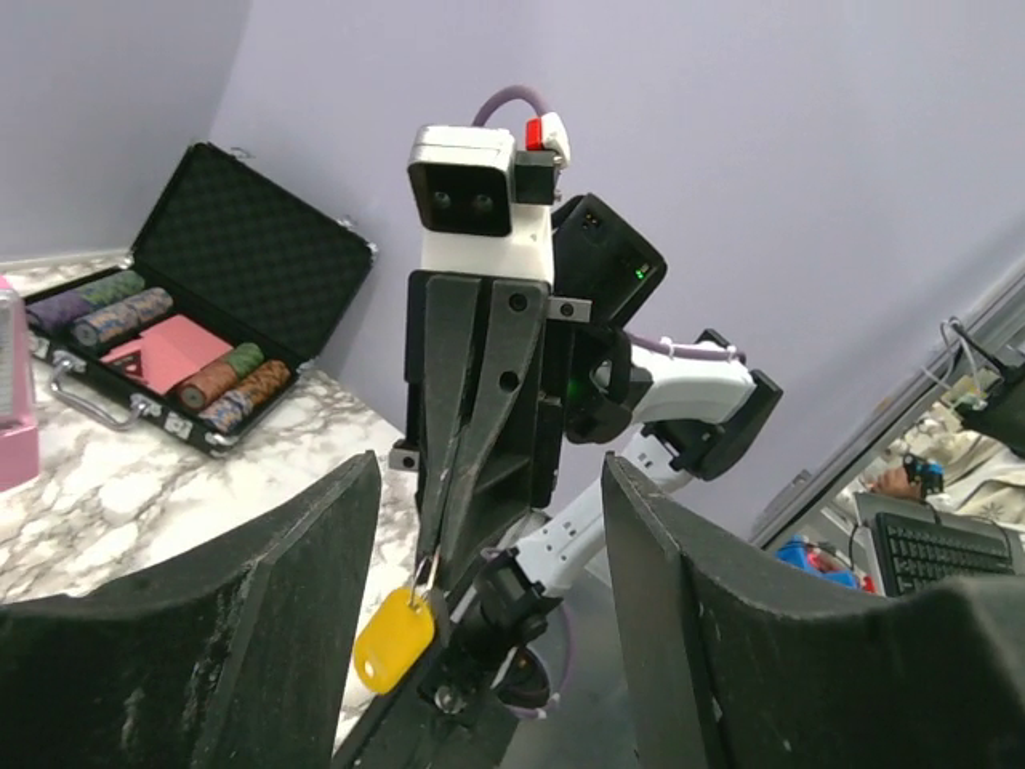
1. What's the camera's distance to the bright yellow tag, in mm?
213
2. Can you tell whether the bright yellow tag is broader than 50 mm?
nope
